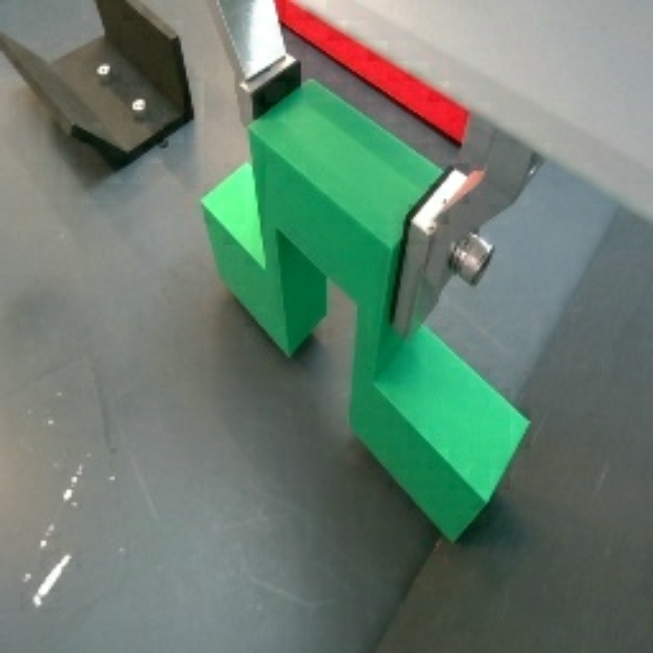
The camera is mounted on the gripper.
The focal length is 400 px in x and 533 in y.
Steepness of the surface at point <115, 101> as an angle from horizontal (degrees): 0
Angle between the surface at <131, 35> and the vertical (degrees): 4
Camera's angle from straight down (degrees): 33
